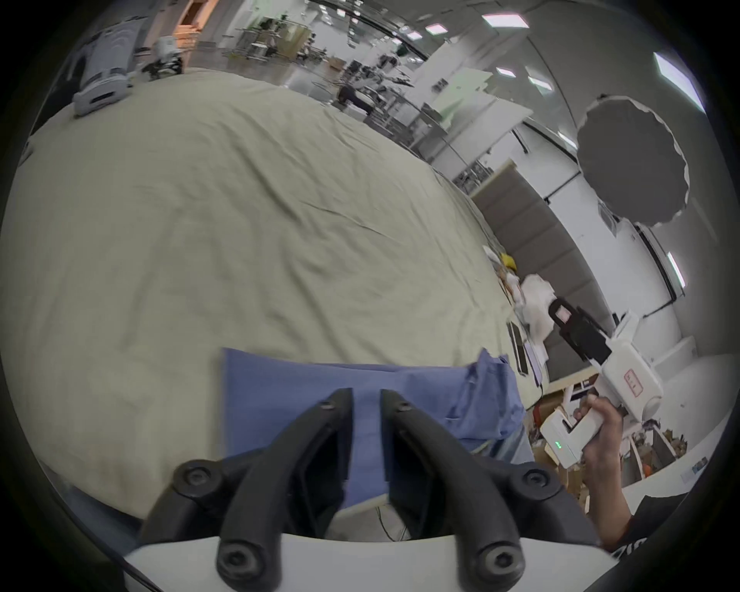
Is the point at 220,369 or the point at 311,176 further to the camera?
the point at 311,176

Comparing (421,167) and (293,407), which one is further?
(421,167)

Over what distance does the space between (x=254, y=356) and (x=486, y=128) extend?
11.362 ft

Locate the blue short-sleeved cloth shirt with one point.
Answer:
(320, 393)

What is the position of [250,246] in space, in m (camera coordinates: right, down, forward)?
(-0.128, -0.053, 0.207)

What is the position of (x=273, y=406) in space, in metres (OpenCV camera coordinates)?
(-0.070, 0.080, 0.136)

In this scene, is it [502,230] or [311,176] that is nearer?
[311,176]

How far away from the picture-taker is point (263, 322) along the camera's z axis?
0.181 metres

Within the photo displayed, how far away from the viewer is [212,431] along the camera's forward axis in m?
0.110

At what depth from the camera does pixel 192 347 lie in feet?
0.430

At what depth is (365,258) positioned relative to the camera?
1.013 feet

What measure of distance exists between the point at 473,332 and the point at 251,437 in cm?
41.2

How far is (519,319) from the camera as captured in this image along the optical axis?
67.3 cm

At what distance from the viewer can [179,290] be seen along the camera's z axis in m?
0.141

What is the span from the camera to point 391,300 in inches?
11.79

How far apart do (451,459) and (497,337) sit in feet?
1.687

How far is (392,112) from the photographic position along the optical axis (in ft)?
9.935

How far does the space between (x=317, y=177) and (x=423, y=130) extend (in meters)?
4.226
